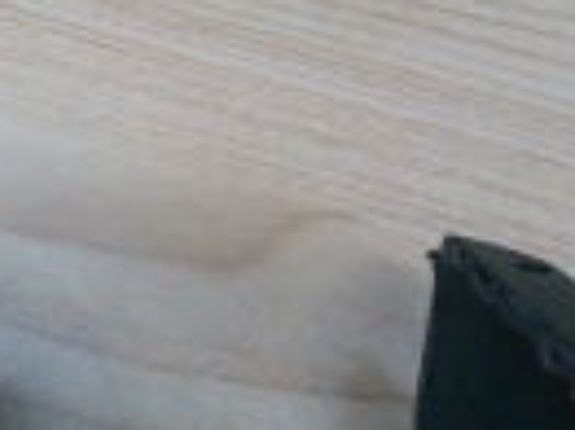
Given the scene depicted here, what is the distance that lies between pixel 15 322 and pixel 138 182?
0.086 feet

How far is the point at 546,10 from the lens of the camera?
0.513 ft

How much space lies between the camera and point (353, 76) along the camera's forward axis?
14.4 centimetres

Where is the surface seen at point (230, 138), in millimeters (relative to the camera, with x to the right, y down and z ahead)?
(-8, -11, 134)

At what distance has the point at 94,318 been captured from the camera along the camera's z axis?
0.381 ft

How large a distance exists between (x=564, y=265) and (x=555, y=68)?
0.111 ft

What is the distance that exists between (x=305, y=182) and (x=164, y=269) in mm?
24

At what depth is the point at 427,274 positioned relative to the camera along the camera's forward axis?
12.8cm

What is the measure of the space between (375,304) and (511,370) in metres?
0.041

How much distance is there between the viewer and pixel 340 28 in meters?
0.148

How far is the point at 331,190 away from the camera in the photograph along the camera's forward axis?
13.2 cm

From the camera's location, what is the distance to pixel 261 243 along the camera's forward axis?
0.126 meters

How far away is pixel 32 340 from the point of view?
0.371 ft

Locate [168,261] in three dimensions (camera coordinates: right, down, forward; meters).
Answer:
(-0.015, 0.006, 0.122)

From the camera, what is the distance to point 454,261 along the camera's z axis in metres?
0.094

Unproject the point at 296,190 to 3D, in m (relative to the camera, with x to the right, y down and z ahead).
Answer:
(0.001, -0.003, 0.131)

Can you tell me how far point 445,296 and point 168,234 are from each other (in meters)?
0.043
